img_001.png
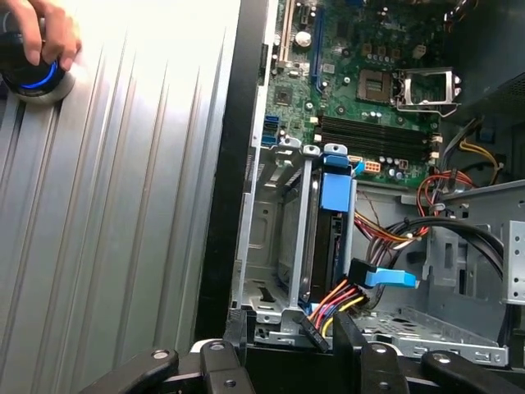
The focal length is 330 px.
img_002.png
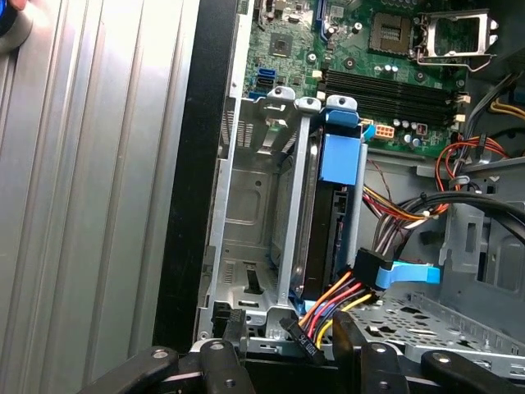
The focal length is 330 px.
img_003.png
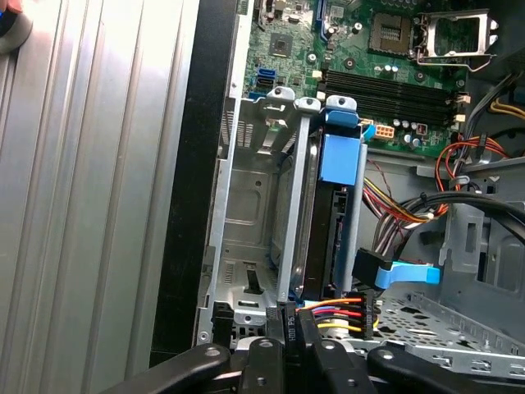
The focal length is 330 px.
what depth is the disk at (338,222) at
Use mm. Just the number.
184
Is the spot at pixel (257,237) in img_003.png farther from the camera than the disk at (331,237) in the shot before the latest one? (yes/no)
yes
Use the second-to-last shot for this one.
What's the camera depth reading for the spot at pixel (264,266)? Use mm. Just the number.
310
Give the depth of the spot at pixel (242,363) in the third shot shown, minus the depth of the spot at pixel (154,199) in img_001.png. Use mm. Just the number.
-272
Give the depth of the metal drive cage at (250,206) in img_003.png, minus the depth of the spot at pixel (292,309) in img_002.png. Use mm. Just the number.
155
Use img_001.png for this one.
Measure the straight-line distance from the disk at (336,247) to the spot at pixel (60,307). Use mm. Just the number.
311
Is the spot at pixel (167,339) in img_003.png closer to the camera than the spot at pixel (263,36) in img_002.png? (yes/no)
yes
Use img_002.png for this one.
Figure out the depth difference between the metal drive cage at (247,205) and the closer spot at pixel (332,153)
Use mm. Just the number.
152
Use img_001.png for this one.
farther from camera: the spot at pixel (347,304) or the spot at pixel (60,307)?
spot at pixel (60,307)
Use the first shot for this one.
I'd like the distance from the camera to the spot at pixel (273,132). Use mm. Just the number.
378
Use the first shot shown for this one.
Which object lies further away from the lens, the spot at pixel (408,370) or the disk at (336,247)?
disk at (336,247)
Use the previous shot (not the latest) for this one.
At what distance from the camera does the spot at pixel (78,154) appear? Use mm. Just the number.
324
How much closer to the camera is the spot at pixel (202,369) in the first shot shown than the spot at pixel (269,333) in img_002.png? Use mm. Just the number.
77
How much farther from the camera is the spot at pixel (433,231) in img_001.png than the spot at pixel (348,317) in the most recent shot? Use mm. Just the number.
165
